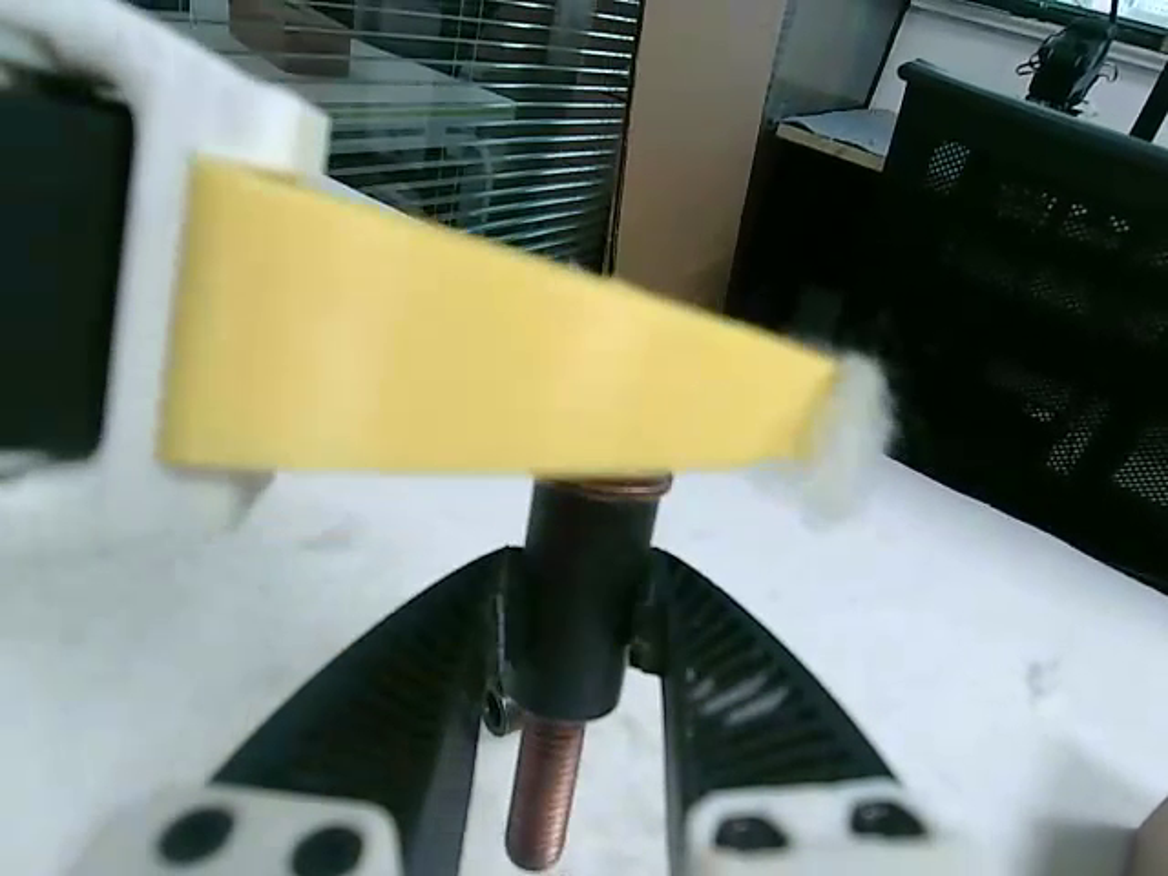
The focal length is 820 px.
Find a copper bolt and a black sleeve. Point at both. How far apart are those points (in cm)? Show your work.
Copper bolt: at (544, 803), depth ≈ 13.7 cm
Black sleeve: at (575, 623), depth ≈ 12.5 cm
Offset in the image plane ≈ 3.3 cm
Depth offset = 13.7 − 12.5 = 1.2 cm
Distance = √(offset in the image plane² + depth offset²) = √(3.3² + 1.2²) = 3.5 cm
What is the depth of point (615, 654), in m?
0.130
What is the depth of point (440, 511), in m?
0.332
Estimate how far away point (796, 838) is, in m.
0.075
